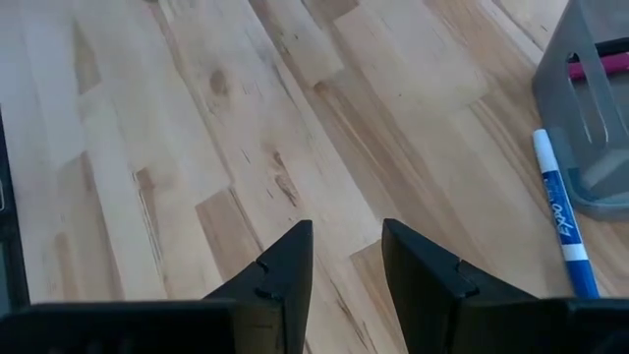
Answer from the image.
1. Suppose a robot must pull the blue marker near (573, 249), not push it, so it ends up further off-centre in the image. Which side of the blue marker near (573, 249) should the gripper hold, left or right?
right
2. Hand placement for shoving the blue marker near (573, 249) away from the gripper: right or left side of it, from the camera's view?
left
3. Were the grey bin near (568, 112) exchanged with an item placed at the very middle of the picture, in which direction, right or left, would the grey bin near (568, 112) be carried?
left
